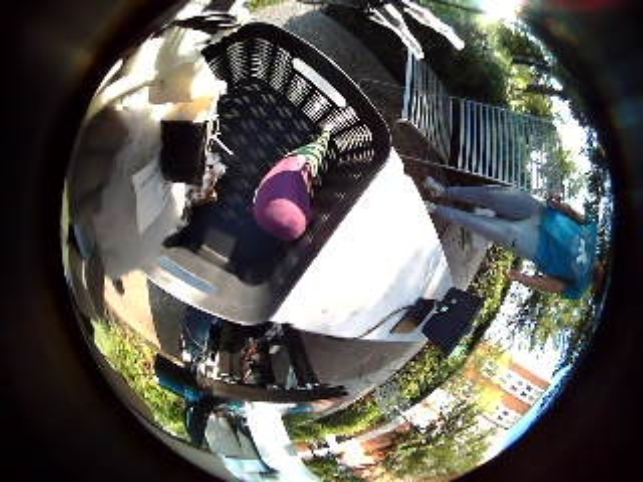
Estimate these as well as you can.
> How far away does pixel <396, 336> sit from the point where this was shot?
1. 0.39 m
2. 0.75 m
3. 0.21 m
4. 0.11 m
2. 0.75 m
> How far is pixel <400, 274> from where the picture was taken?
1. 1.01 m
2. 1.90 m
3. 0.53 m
3. 0.53 m
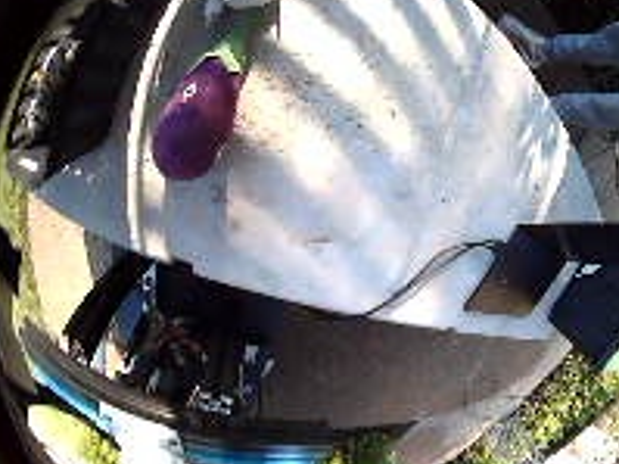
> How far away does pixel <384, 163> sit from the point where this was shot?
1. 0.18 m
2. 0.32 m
2. 0.32 m
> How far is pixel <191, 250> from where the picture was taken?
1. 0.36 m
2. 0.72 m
1. 0.36 m
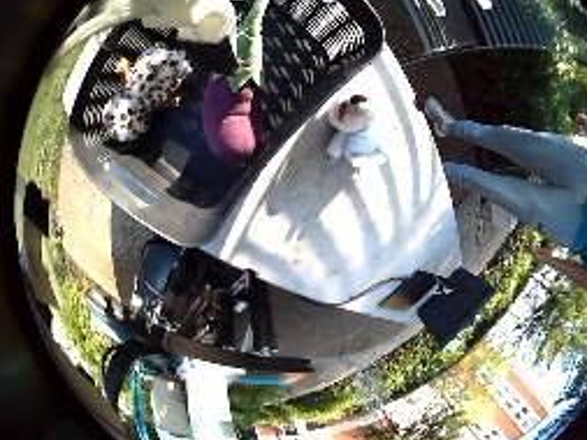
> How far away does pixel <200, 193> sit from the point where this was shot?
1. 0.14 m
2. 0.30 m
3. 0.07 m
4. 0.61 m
2. 0.30 m
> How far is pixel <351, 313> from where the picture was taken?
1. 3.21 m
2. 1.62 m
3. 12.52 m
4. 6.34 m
2. 1.62 m
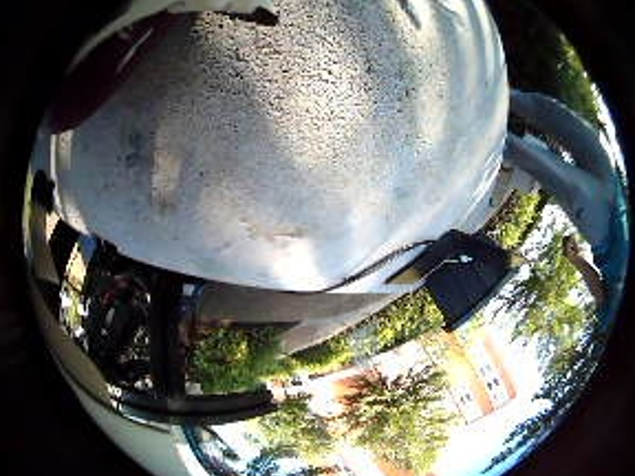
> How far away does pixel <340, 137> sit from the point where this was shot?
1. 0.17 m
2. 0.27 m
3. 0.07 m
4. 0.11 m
4. 0.11 m
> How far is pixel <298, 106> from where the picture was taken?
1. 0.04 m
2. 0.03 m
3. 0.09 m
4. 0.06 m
3. 0.09 m
